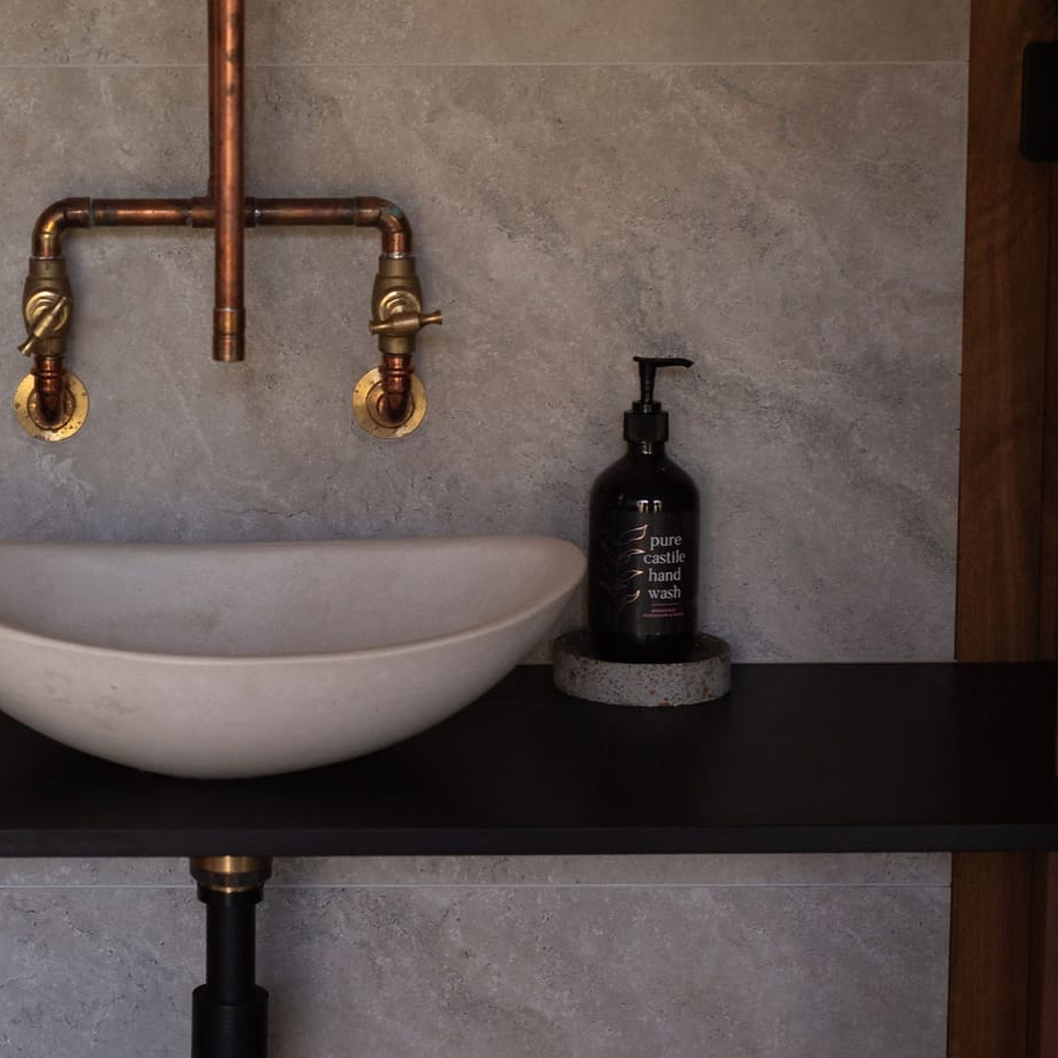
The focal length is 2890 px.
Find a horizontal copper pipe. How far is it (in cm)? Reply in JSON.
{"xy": [205, 214], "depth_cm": 195.0}
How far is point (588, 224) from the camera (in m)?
2.038
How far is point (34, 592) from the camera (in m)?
1.921
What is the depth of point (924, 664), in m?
2.069
